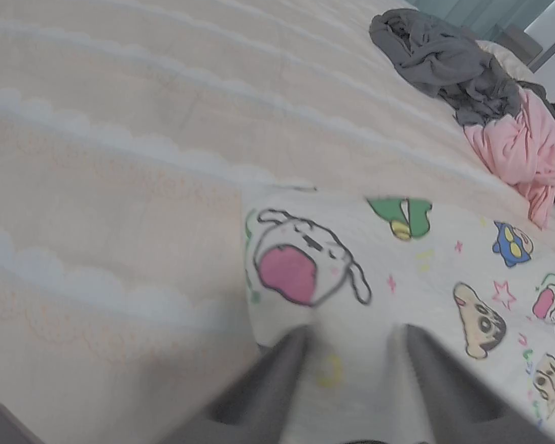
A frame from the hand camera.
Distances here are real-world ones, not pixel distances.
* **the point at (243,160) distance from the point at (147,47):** 13.0 cm
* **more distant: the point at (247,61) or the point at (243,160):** The point at (247,61)
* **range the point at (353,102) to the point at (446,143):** 12.1 cm
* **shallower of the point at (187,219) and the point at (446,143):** The point at (187,219)
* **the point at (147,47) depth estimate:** 17.9 cm
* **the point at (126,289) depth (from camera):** 10.9 cm
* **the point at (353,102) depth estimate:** 22.3 cm
